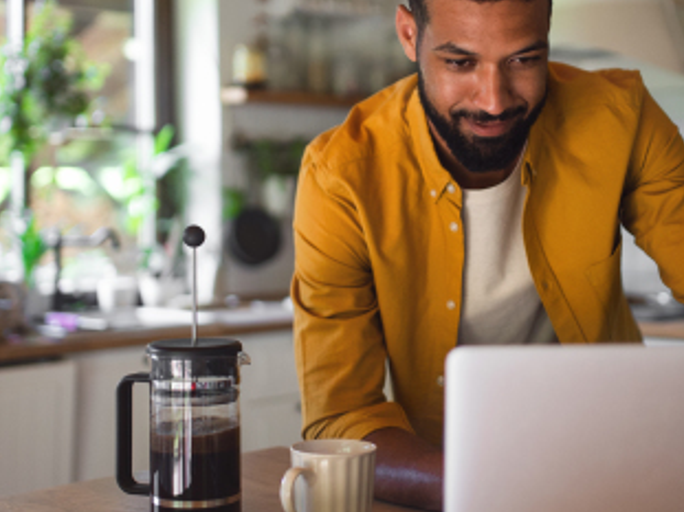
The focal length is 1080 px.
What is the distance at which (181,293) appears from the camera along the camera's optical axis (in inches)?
157

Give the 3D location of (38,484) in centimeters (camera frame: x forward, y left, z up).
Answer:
(300, 82, -61)

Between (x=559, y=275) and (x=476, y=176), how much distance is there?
0.19 meters

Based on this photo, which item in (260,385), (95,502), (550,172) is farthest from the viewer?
(260,385)

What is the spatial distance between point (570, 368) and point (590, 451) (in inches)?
2.6

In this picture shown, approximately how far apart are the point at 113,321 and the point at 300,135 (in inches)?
50.1

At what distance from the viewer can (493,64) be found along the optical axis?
4.39ft

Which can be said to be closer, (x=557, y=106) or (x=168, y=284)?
(x=557, y=106)

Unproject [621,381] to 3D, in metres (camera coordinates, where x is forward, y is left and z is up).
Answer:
(0.79, -0.21, -0.09)

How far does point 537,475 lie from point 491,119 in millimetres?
666

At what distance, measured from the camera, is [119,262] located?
4.02 m

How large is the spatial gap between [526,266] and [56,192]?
2654mm

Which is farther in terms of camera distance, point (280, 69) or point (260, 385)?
point (280, 69)

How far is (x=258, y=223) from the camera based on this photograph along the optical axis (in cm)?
428

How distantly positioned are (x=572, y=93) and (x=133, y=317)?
239cm

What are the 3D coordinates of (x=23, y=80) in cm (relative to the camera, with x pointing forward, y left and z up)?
(356, 104, 58)

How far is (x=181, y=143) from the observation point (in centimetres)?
425

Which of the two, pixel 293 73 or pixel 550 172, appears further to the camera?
pixel 293 73

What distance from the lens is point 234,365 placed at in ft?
3.85

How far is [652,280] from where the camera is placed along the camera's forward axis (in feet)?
13.5

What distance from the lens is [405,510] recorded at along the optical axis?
1.24 meters

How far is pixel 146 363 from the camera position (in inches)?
126

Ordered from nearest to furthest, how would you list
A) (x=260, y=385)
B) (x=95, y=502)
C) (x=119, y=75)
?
(x=95, y=502)
(x=260, y=385)
(x=119, y=75)
